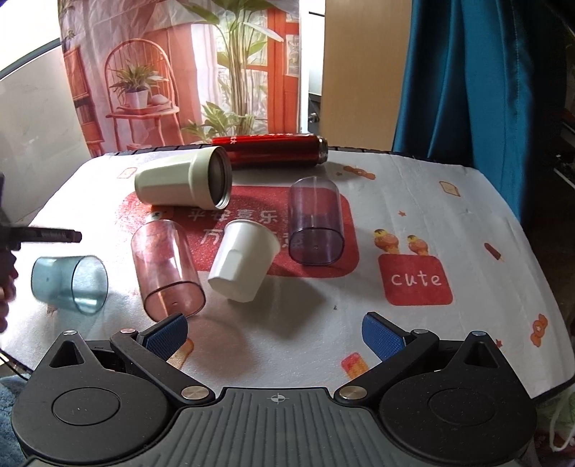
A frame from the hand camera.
Q1. how far away is the spot at (213, 192) from the camera in this shot
(Unit: centimetres) Just the number.
A1. 34.2

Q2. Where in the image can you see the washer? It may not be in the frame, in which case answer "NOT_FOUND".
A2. NOT_FOUND

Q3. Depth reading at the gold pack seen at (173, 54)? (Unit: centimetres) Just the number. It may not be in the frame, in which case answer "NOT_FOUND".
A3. NOT_FOUND

Q4. Give the pixel coordinates of the red flask. It may not be in the frame, in which case answer "NOT_FOUND".
A4. (273, 149)

Q5. Point to a white cup. It may not be in the frame, in which case answer "NOT_FOUND".
A5. (243, 266)

